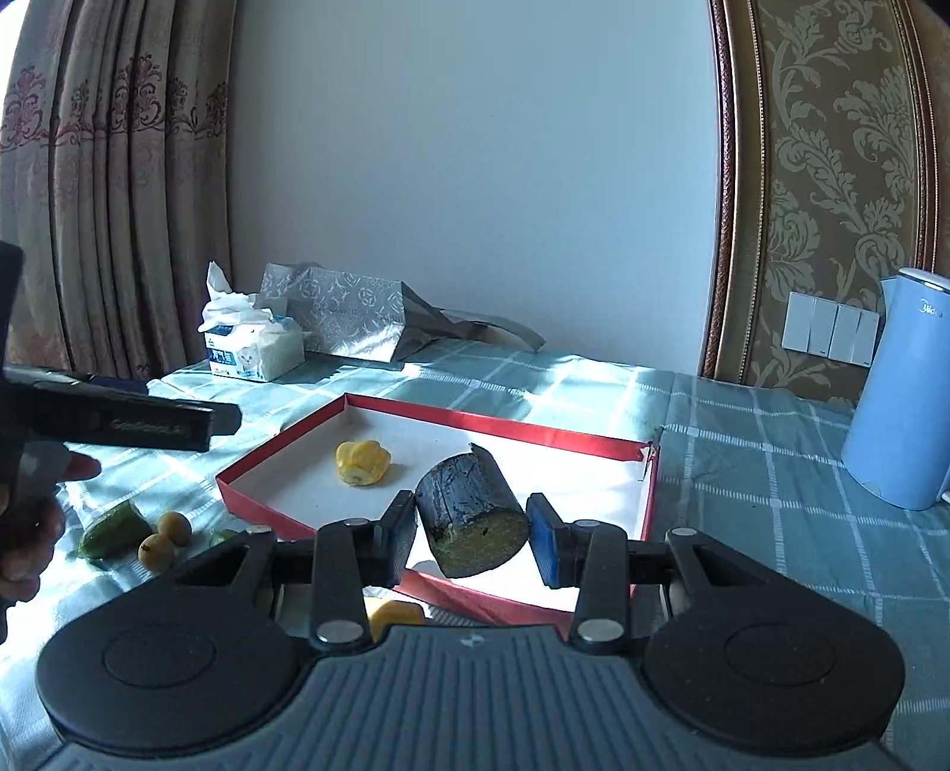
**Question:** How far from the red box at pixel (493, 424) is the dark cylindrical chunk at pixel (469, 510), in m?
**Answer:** 0.289

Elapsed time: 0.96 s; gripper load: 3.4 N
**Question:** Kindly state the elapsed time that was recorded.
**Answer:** 0.96 s

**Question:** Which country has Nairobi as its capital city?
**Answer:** Nairobi is the capital of Kenya.

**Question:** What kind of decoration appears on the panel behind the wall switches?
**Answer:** The panel bears a pale leafy, floral pattern on a brownish background.

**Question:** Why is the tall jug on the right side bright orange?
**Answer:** It is not orange; it is blue.

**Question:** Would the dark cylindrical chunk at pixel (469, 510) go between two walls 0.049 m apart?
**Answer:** Yes

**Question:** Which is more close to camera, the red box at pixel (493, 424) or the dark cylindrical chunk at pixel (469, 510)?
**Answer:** dark cylindrical chunk

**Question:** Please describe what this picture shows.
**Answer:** A black gripper holds a dark cylindrical chunk in front of a shallow white tray with red edges, on a surface covered with checked cloth, while a hand holds another black device at the left.

